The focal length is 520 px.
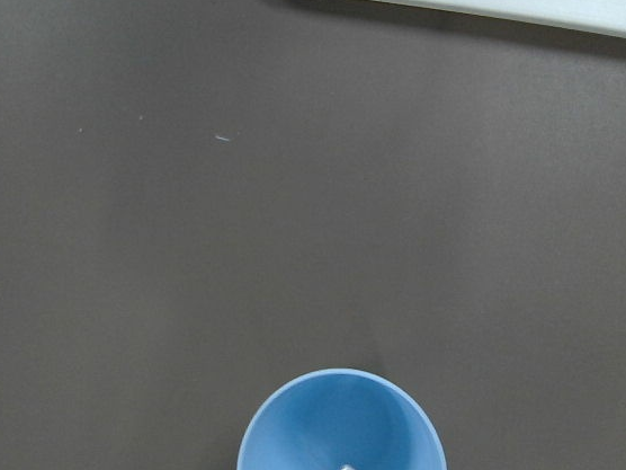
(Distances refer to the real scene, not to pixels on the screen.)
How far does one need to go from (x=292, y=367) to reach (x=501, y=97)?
0.189 m

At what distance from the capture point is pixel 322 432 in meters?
0.265

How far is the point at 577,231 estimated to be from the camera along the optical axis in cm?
27.7

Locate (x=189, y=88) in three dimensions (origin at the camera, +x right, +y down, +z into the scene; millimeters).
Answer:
(-73, -87, 310)

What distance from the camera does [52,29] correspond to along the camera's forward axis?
1.064 feet

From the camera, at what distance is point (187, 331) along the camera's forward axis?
0.288 m

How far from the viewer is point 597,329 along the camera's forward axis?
268mm

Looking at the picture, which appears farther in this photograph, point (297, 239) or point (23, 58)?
point (23, 58)

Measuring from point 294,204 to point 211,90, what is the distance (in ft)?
0.282

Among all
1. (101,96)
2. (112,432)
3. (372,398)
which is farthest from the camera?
(101,96)

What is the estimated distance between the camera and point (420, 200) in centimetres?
28.7

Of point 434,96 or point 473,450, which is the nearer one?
point 473,450

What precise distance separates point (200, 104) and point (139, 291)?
11.5 centimetres

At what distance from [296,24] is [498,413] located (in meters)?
0.244

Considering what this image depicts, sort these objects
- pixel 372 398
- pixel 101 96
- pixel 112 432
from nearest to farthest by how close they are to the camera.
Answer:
pixel 372 398 < pixel 112 432 < pixel 101 96

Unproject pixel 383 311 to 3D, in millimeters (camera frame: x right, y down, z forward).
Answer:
(38, 41, 280)

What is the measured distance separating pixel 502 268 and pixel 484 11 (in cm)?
14.4

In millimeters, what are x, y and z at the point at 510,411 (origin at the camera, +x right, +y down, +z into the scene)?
(101, 90, 266)

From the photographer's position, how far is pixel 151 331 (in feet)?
0.950

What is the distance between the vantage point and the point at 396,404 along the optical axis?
229 millimetres

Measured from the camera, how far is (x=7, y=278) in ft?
0.990

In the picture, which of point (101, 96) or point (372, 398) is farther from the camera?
point (101, 96)

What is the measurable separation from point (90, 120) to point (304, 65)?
132 mm
